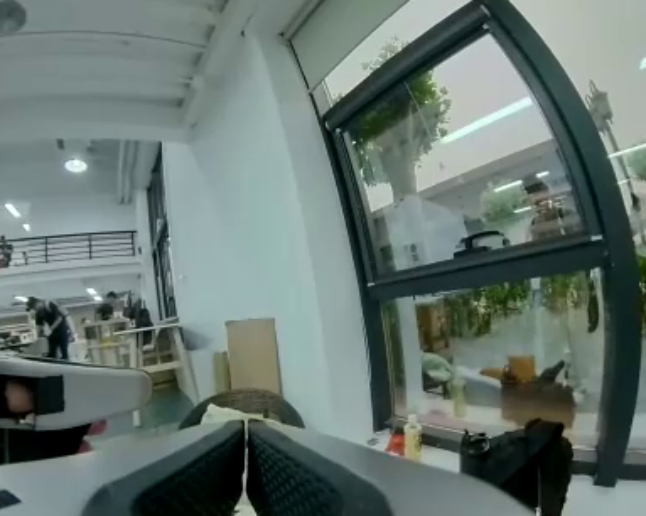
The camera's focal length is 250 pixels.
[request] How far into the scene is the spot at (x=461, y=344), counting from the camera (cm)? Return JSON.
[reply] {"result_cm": 97.2}
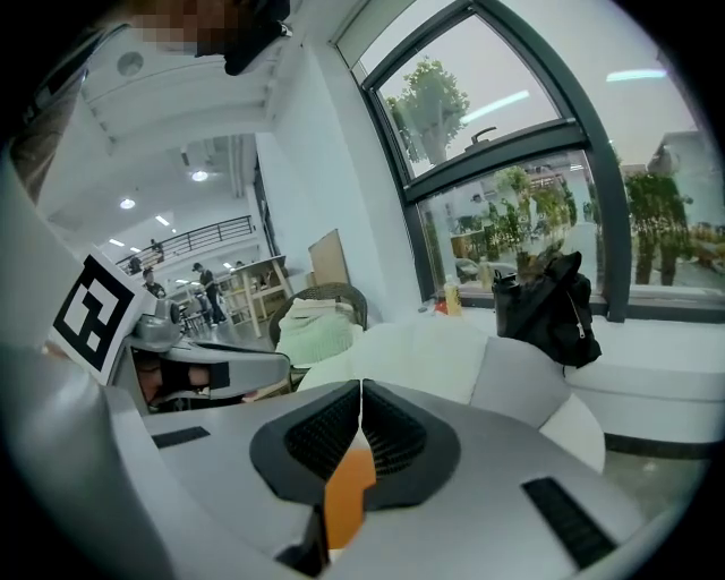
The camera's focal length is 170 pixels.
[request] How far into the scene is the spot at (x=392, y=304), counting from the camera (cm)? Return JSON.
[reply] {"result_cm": 86.7}
